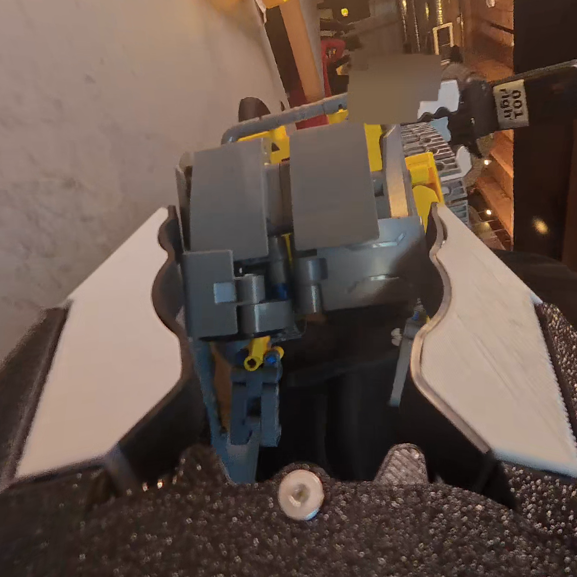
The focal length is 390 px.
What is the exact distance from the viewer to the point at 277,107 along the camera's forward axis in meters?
0.55

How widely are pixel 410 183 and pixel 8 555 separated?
0.12 metres

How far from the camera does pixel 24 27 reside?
137 millimetres

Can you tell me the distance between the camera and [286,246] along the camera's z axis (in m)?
0.12

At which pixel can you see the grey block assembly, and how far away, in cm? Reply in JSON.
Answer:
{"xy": [278, 207], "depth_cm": 11.9}

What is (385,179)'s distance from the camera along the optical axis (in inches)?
4.64

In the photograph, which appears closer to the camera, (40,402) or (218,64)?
(40,402)

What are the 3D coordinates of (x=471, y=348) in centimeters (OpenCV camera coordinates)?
(3.7, 1.1, 7.8)

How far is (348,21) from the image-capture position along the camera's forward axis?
4251 mm

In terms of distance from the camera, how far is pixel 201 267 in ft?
0.38

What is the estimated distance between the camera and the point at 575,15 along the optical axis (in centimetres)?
303.0

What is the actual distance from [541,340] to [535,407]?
0.02 m

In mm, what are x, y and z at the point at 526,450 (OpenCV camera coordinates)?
(37, 25, 63)

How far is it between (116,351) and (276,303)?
0.160 ft

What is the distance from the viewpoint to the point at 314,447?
10.70 inches

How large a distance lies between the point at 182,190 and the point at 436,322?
3.46 inches
